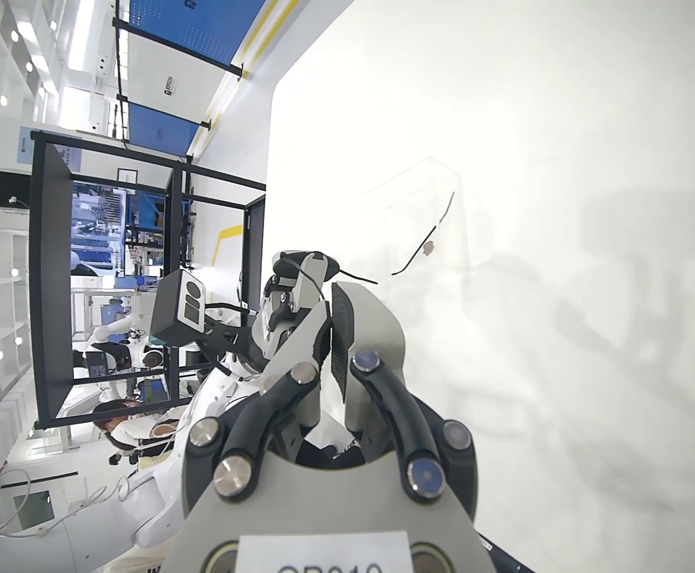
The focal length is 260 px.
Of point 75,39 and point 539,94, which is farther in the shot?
point 75,39

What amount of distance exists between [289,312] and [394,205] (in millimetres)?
167

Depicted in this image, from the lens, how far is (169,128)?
341.5 cm

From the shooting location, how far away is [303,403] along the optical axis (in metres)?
0.079

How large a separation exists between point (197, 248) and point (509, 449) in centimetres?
448.4

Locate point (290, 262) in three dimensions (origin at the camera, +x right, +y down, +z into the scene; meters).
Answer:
(-0.040, -0.018, 0.227)

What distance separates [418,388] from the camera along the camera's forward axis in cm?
26.4

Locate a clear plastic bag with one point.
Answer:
(417, 190)

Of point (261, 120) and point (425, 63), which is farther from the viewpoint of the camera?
point (261, 120)

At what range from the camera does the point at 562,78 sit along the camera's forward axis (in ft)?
0.548

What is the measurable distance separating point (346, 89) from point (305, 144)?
119mm

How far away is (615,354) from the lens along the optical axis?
14.8cm

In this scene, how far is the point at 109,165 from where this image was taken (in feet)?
10.193

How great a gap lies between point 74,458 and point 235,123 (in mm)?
4317

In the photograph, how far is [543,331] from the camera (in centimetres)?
18.0

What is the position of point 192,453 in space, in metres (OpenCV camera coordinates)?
(-0.035, 0.042, 0.064)

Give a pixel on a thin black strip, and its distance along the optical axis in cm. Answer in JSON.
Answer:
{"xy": [441, 220], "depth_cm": 24.7}

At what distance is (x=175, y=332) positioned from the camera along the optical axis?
0.746 feet

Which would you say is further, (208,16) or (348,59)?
(208,16)
